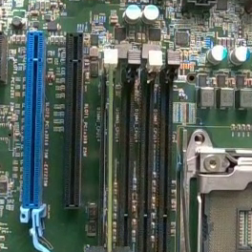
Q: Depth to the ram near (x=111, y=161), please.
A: 0.197 m
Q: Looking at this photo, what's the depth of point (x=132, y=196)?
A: 0.201 m
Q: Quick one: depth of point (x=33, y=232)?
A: 0.184 m
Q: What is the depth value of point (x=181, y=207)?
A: 0.204 m
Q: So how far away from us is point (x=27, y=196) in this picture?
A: 0.188 m
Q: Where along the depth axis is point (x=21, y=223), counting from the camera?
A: 0.196 m
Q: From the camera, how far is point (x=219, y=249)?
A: 0.205 m
